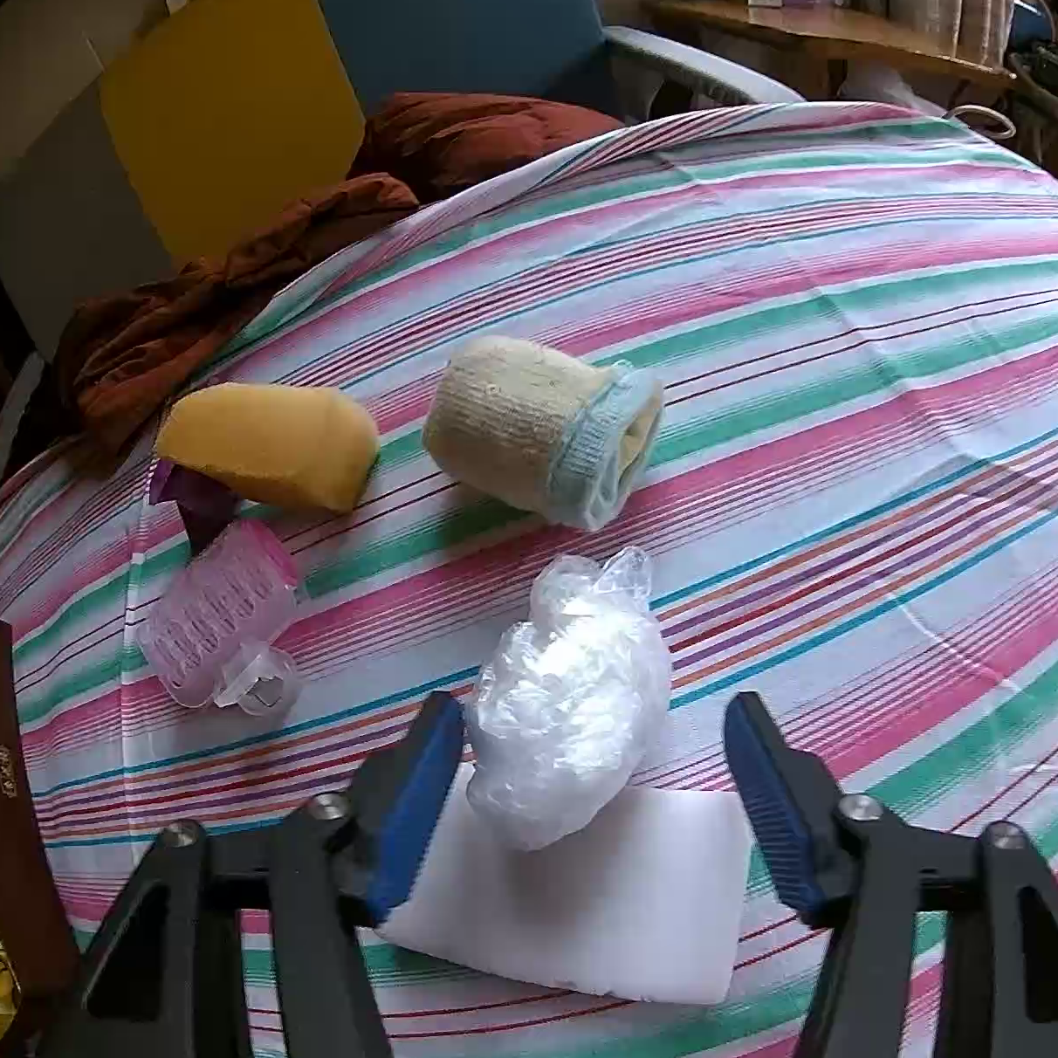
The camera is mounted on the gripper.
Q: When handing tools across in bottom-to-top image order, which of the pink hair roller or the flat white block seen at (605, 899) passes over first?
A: the flat white block
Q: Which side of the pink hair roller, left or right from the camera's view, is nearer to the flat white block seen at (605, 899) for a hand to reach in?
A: right
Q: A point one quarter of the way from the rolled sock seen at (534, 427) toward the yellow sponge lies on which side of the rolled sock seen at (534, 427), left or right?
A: left
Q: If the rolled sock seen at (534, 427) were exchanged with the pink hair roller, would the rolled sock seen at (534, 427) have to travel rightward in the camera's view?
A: no
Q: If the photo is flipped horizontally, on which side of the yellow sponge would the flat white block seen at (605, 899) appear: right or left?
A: left
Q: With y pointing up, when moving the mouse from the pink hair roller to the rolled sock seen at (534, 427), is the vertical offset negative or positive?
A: positive
